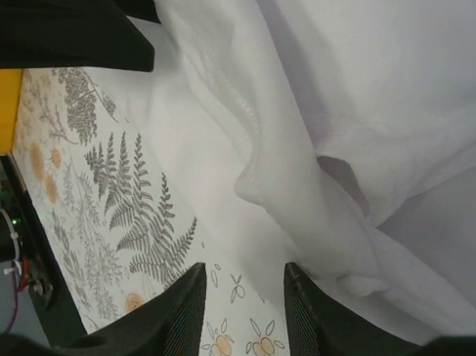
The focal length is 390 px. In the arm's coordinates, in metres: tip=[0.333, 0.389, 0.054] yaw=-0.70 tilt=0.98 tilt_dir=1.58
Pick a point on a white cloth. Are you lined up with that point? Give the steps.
White cloth: at (411, 84)
Spot straight below the gripper: (295, 255)
Gap right in the image ≈ 0.047 m
Gap up in the image ≈ 0.068 m
Image right, in the arm's axes = (cos(yaw), sin(yaw)) = (cos(-0.70), sin(-0.70)) = (0.765, -0.644)
Image up, in the arm's axes = (-sin(yaw), cos(yaw)) = (0.644, 0.765)
Move = gap right × image right + gap up × image up = 0.047 × (0.765, -0.644) + 0.068 × (0.644, 0.765) = (0.080, 0.022) m
New position = tip + move = (0.333, 0.389) + (0.080, 0.022) = (0.413, 0.411) m
Length of the move = √(0.080² + 0.022²) = 0.083 m
Lined up (within 0.02 m)? 0.083 ≥ 0.02, so no
